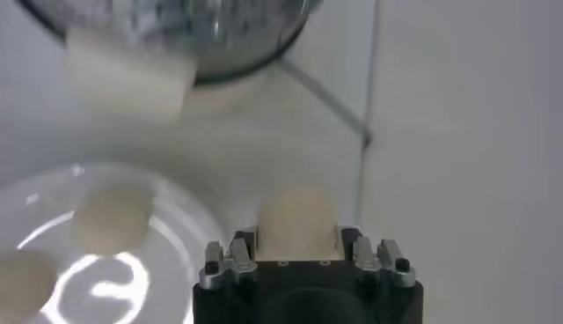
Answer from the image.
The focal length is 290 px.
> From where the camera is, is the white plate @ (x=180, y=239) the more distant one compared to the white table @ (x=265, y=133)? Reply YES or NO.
NO
